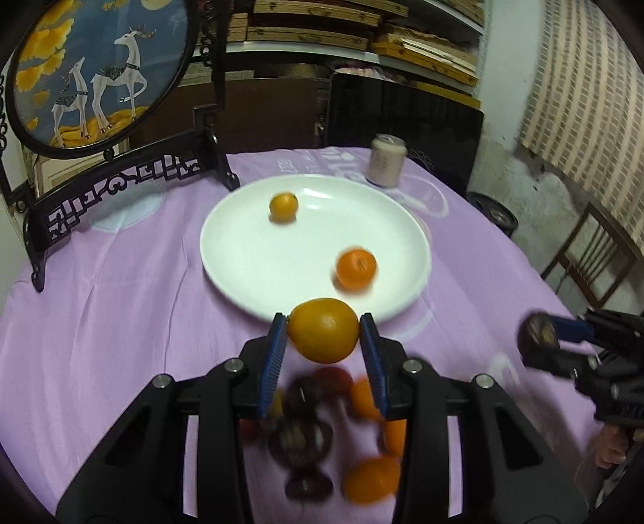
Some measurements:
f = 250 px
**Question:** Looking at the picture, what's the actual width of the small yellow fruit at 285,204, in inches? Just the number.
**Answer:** 1.4

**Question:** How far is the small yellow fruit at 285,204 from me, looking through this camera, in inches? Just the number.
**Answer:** 11.5

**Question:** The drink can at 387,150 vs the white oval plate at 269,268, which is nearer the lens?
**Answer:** white oval plate

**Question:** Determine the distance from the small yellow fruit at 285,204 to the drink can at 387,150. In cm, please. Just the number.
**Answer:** 22.5

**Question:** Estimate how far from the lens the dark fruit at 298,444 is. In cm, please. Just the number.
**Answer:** 11.9

